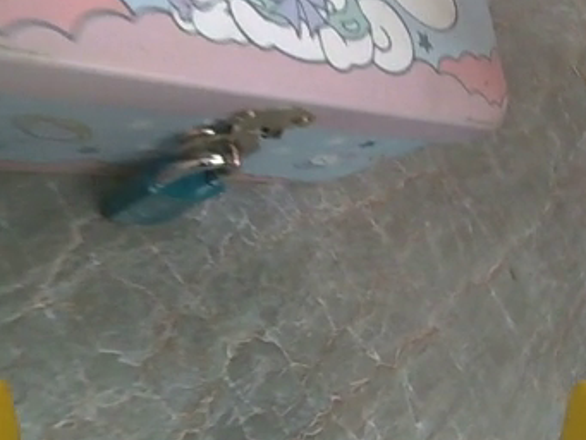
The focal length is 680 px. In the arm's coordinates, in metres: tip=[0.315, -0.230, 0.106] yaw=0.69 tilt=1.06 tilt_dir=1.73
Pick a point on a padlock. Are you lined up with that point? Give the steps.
Padlock: pixel (172, 184)
Going straight down, the gripper lands at: (27, 426)
Gap right in the image ~ 0.017 m
Gap up in the image ~ 0.057 m
Image right, in the arm's axes = (cos(yaw), sin(yaw)) = (cos(0.69), sin(0.69)) = (0.771, 0.637)
Image up, in the arm's axes = (-sin(yaw), cos(yaw)) = (-0.637, 0.771)
Move = gap right * image right + gap up * image up = 0.017 * (0.771, 0.637) + 0.057 * (-0.637, 0.771) = (-0.023, 0.055) m
New position = tip + move = (0.315, -0.230) + (-0.023, 0.055) = (0.292, -0.175) m
Length of the move = sqrt((-0.023)**2 + 0.055**2) = 0.060 m
Lined up (within 0.02 m)? 0.060 >= 0.02, so no
